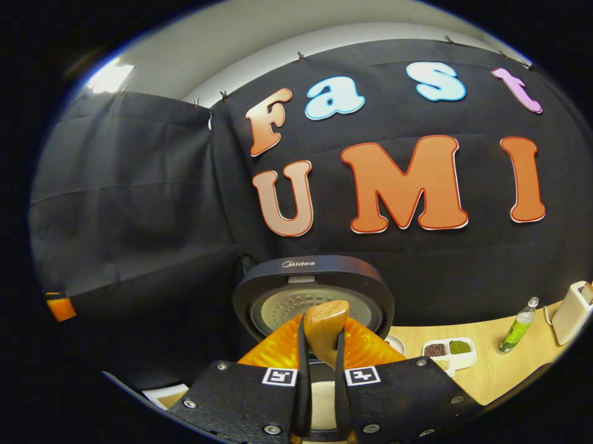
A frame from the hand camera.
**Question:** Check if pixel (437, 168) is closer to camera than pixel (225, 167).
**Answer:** yes

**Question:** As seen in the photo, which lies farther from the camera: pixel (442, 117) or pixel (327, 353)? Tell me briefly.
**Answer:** The farther one is pixel (442, 117).

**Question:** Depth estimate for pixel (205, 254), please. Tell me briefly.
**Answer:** I'd say 83.9 centimeters.

